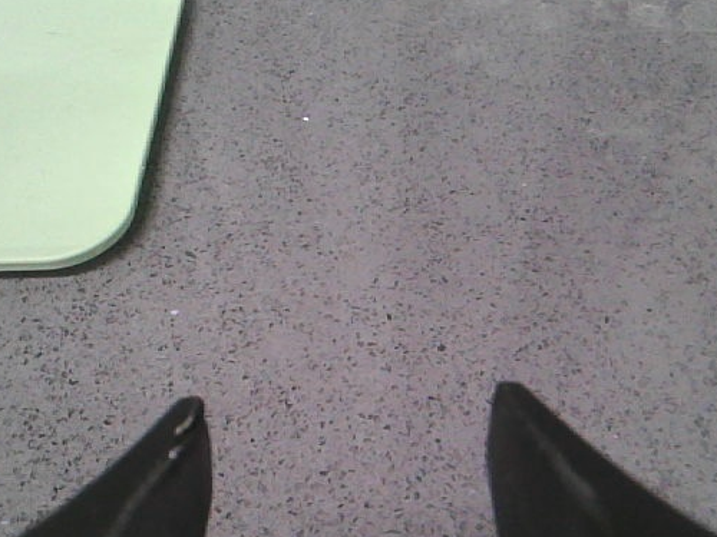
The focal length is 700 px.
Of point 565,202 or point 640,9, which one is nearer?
point 565,202

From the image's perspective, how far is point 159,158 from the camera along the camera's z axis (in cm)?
37.5

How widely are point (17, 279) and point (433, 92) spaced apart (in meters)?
0.245

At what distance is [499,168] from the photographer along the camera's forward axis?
1.215 ft

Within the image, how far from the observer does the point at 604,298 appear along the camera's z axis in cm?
31.6

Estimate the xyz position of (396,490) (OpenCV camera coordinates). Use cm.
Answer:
(1.4, 8.1, 26.0)

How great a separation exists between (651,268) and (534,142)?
9.7 cm

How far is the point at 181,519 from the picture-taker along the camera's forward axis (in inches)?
3.67

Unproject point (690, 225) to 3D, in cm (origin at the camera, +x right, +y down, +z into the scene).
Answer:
(15.9, -2.1, 34.4)

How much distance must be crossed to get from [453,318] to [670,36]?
0.883 ft

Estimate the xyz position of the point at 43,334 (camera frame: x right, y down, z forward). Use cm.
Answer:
(-13.5, 2.8, 30.2)

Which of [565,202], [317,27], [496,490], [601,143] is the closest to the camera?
[496,490]

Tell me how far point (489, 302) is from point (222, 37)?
0.841ft

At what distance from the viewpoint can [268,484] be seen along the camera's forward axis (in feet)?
0.855

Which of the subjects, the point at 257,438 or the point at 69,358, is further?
the point at 69,358

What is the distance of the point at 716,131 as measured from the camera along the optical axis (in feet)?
1.277

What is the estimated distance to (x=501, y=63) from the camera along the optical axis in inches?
16.98

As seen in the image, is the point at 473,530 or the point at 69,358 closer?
the point at 473,530

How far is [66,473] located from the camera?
0.263 metres

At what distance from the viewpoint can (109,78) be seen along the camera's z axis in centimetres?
41.6

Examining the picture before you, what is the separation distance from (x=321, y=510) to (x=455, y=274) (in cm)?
12.3

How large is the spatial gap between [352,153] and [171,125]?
10.4 cm

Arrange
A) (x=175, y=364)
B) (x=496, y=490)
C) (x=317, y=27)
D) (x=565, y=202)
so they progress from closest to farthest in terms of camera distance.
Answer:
(x=496, y=490) < (x=175, y=364) < (x=565, y=202) < (x=317, y=27)
